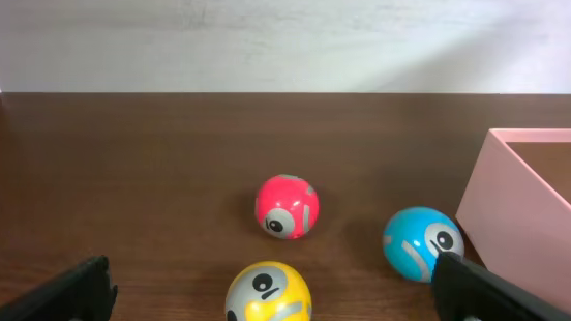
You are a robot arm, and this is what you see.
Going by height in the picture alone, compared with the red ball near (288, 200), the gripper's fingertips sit lower.
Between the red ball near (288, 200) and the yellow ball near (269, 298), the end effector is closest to the yellow ball.
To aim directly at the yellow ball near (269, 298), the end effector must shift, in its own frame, down.
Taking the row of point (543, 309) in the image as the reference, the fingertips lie above it.
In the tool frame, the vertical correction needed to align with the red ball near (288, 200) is 92 mm down.
